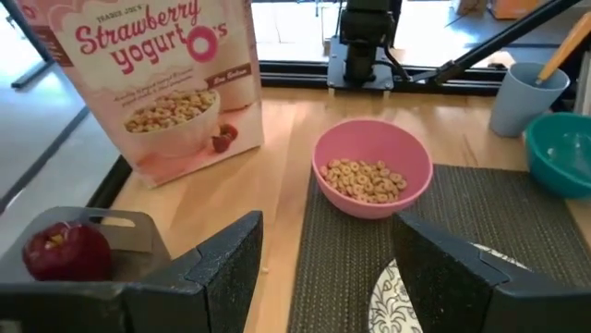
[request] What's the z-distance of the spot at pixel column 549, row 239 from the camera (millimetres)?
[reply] 377mm
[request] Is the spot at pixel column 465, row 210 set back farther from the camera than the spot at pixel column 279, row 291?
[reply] yes
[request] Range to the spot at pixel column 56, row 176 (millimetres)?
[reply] 1607mm
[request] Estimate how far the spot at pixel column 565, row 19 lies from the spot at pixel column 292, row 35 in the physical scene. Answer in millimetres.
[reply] 2448mm
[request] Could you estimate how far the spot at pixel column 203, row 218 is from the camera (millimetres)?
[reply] 413mm
